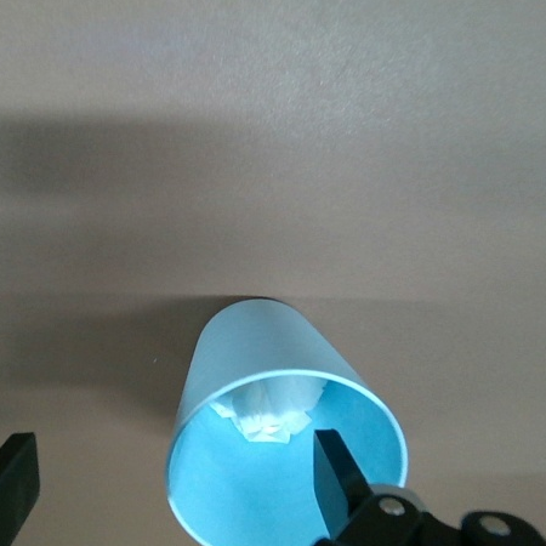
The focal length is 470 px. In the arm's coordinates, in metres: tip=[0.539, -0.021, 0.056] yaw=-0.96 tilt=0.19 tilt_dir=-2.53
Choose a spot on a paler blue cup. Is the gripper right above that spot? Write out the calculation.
Paler blue cup: pixel (242, 494)
Where the gripper would land: (177, 437)
Gap right in the picture ≈ 0.024 m
Gap up in the picture ≈ -0.034 m
Picture right, in the arm's axes = (cos(yaw), sin(yaw)) = (cos(-0.96), sin(-0.96)) = (0.574, -0.819)
Picture up, in the arm's axes = (-sin(yaw), cos(yaw)) = (0.819, 0.574)
Move = gap right × picture right + gap up × picture up = 0.024 × (0.574, -0.819) + (-0.034) × (0.819, 0.574) = (-0.014, -0.039) m
Target = tip + move = (0.539, -0.021) + (-0.014, -0.039) = (0.525, -0.060) m
Length of the move = √((-0.014)² + (-0.039)²) = 0.041 m
Lined up (within 0.02 m)? 0.041 ≥ 0.02, so no
